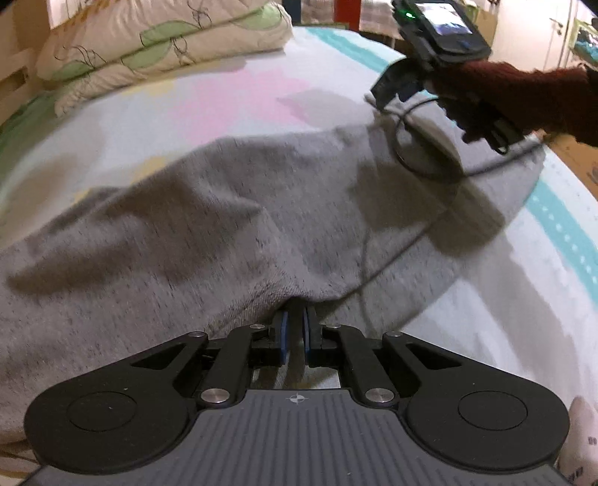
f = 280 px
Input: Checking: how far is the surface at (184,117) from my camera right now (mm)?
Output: 332
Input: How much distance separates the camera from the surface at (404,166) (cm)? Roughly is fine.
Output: 25
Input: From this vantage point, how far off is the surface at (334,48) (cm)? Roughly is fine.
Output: 64
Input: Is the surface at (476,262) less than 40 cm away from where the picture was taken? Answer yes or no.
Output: yes
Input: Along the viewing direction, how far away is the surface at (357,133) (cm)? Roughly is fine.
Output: 28
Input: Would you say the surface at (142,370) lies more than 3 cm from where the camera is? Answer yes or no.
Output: yes
